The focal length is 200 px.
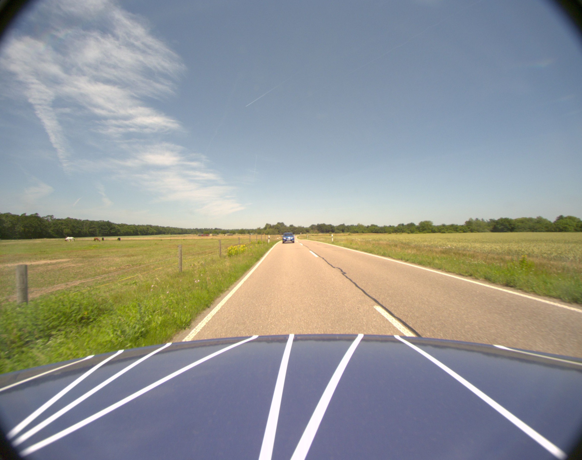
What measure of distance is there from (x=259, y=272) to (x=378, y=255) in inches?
285

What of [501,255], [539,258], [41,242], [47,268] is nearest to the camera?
[539,258]

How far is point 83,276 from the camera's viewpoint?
36.6 ft

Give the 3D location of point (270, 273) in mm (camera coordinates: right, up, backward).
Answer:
(-867, -1675, -8365)

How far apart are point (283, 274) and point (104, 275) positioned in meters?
10.5

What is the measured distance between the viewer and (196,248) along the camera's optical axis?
25733mm

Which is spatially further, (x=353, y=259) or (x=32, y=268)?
(x=32, y=268)

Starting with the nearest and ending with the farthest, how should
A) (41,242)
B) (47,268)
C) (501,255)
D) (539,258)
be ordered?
(539,258) < (501,255) < (47,268) < (41,242)

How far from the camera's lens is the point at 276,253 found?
16.4 m

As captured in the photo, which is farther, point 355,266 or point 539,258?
point 539,258

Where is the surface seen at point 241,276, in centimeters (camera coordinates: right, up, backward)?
(-188, -164, -764)

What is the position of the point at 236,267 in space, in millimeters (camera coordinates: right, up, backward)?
(-2386, -1514, -8790)

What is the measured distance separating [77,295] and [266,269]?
7.02 m

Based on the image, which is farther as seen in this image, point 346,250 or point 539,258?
point 346,250

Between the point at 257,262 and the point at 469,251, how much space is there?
1503cm

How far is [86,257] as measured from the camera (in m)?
18.9

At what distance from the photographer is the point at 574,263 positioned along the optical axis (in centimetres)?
964

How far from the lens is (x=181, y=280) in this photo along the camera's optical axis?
25.3ft

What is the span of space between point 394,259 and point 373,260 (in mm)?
961

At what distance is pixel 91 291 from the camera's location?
26.5 feet

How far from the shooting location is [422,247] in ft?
59.7

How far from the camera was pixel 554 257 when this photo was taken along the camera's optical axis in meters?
10.4

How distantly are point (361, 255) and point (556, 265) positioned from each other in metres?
8.44
